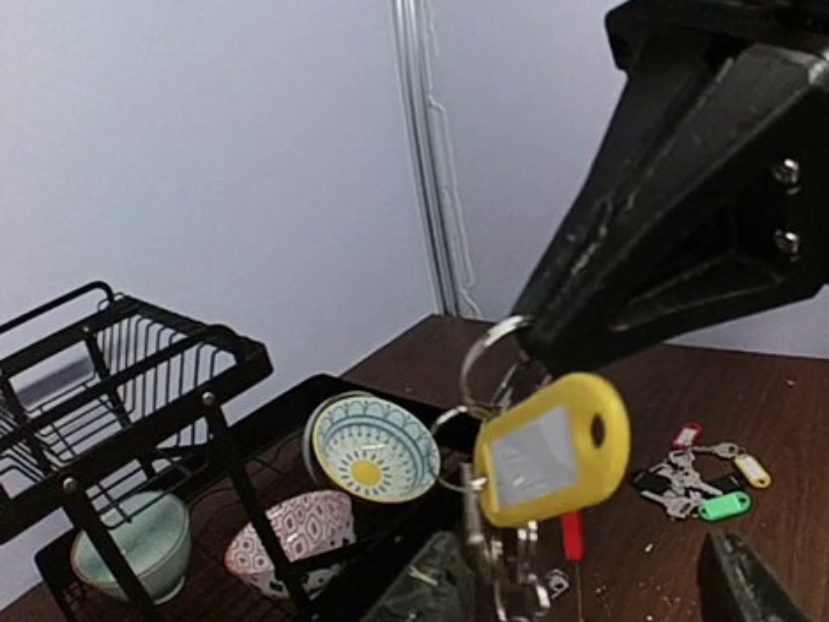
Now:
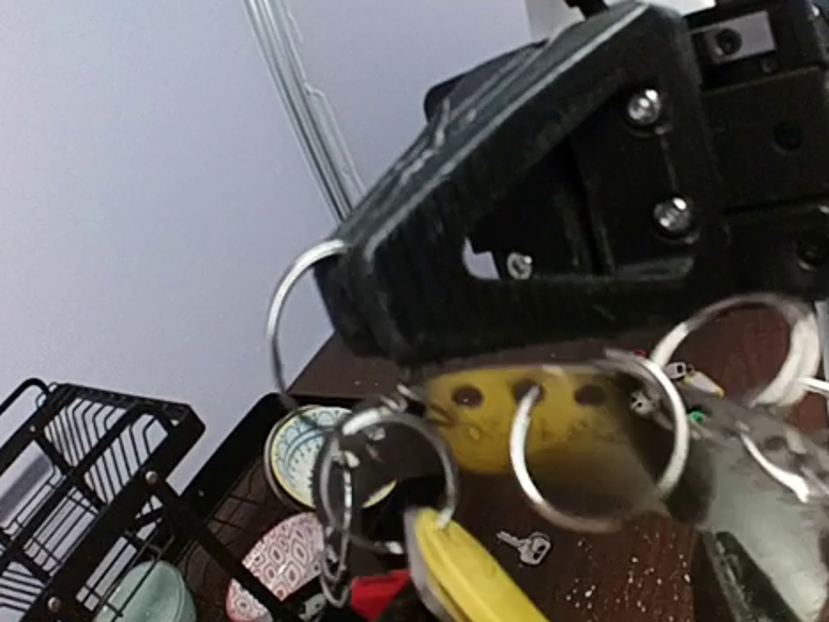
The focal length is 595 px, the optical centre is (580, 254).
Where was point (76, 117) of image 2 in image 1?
[210, 60]
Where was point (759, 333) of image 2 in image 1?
[816, 428]
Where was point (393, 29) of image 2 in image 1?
[528, 65]
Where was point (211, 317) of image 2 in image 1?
[283, 287]
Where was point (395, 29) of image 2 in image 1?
[529, 65]
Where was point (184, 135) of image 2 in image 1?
[306, 109]
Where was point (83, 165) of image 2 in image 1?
[205, 106]
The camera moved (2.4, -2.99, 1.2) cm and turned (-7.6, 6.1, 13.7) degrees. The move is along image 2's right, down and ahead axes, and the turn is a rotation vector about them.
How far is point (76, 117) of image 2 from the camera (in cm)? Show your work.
In image 1: (210, 60)
Lens distortion: too large to triangulate
Depth by eye ≈ 50.6 cm
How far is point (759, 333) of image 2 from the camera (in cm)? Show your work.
In image 1: (816, 428)
Lens distortion: too large to triangulate
Depth by eye ≈ 61.0 cm
